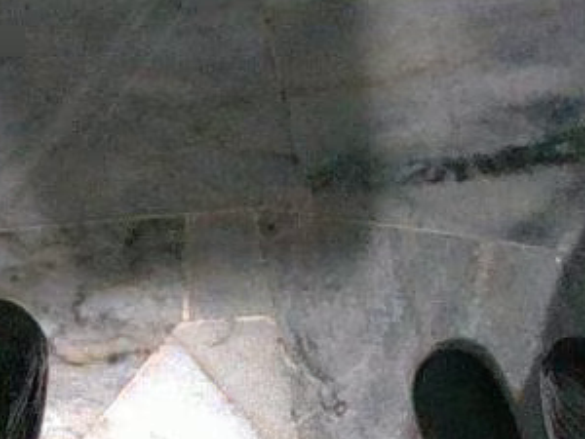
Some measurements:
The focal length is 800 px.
Along the viewing direction, how far away is the spot at pixel x=311, y=432? Roughly is fine. Estimated at 0.62 m.
depth from camera for the spot at pixel x=268, y=279
Roughly is fine. It's 0.63 m away.
From this vantage point, how far off is the spot at pixel x=63, y=57? Roughly is fine. 0.68 m or so.
How far into the scene is the spot at pixel x=256, y=137, counting from the camera? Roughly is fine. 0.65 m or so.
Say the depth of the spot at pixel x=474, y=217. Roughly is fine. Maybe 0.62 m.
